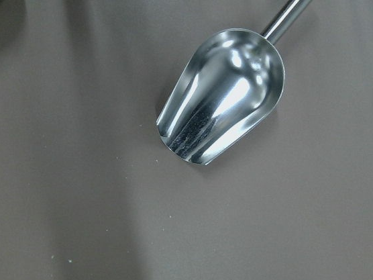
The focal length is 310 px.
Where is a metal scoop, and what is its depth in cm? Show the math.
Location: (221, 113)
Endpoints: (211, 38), (283, 88)
Span in the image = √((283 - 211)² + (88 - 38)²) = 88 px
True span ≈ 9.0 cm
Distance = focal length × true span / span in the image = 310 × 9.0 / 88 = 31.7 cm
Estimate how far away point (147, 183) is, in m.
0.340
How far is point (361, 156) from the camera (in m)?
0.353
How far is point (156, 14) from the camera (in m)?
0.345
